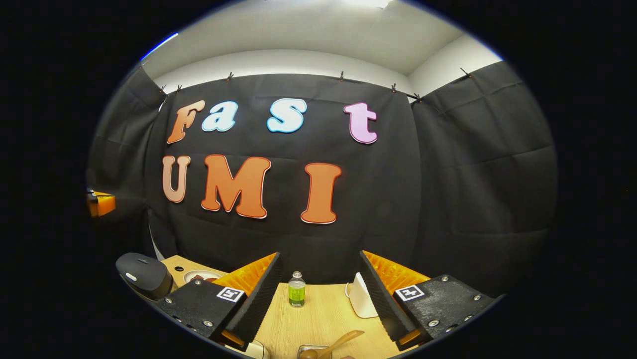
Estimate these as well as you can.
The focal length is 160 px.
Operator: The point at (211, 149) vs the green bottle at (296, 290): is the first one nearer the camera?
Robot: Nope
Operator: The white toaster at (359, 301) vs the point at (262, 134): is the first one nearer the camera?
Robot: Yep
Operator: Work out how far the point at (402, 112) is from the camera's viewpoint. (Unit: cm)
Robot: 85.1 cm
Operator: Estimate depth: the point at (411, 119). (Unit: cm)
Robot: 85.5 cm
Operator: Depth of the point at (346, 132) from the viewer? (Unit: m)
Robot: 0.758 m
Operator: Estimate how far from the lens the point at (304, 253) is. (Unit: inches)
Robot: 26.3 in
